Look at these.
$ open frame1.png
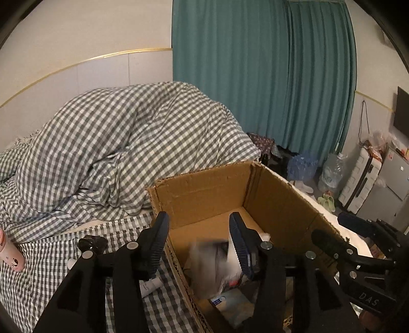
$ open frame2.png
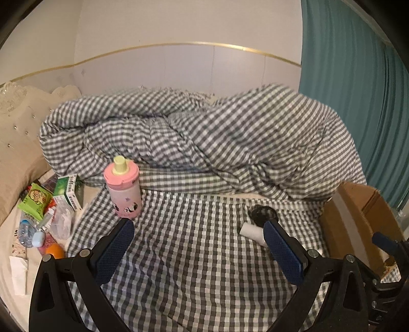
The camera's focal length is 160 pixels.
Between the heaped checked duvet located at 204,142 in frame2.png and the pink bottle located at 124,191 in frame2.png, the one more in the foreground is the pink bottle.
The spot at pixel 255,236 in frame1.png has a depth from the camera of 3.7 in.
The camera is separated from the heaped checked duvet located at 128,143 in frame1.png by 14.0 in.
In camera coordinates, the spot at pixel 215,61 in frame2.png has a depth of 36.8 in.
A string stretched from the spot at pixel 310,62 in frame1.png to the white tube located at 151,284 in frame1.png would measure 95.0 in.
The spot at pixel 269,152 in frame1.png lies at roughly 70.5 in from the camera.
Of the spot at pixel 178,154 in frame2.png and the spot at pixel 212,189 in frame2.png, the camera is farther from the spot at pixel 212,189 in frame2.png.
